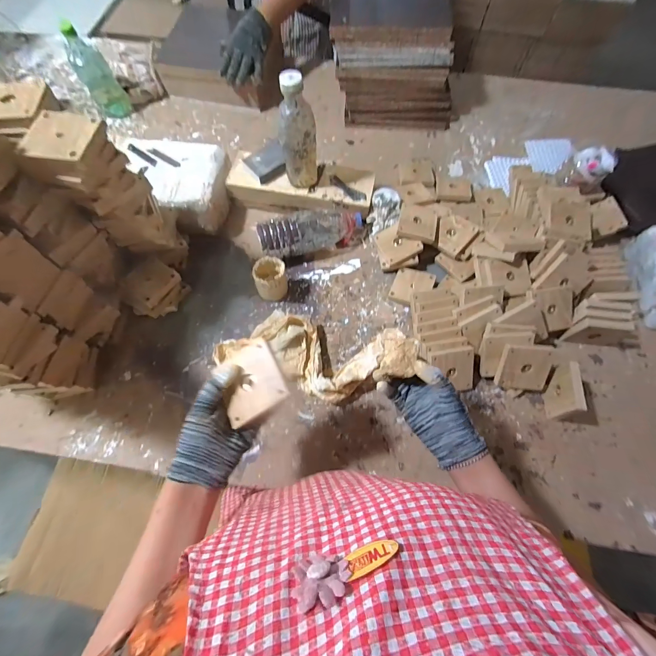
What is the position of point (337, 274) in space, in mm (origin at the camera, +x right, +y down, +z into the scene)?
(21, -123, 736)

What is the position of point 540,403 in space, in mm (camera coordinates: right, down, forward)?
(404, 143, 608)

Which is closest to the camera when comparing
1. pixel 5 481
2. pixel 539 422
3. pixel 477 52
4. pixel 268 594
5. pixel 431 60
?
pixel 268 594

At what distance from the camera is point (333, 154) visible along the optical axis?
88.2 centimetres

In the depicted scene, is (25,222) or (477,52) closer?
(25,222)

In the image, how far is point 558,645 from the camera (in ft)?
0.515

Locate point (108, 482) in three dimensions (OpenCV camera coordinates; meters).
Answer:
(-0.859, 0.607, 1.253)

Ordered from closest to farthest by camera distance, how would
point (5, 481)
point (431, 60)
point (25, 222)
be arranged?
point (25, 222) < point (431, 60) < point (5, 481)

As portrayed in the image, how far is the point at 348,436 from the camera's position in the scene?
22.27 inches

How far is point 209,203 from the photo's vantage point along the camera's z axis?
706 mm

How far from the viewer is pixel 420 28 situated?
743 millimetres

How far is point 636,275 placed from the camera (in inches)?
28.21

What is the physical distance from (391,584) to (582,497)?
0.549 metres

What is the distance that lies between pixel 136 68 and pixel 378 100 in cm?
70.3

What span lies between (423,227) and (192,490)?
2.111 feet

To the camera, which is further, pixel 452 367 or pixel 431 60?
pixel 431 60

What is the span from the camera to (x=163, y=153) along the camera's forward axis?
742 mm

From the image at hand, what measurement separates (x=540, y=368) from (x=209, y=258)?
71.6cm

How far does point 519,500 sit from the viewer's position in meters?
0.376

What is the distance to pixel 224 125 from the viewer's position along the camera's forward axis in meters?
0.920

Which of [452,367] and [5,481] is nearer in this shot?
[452,367]

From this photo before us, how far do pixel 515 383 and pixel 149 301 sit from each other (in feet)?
2.326

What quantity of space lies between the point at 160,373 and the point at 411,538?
1.814 feet
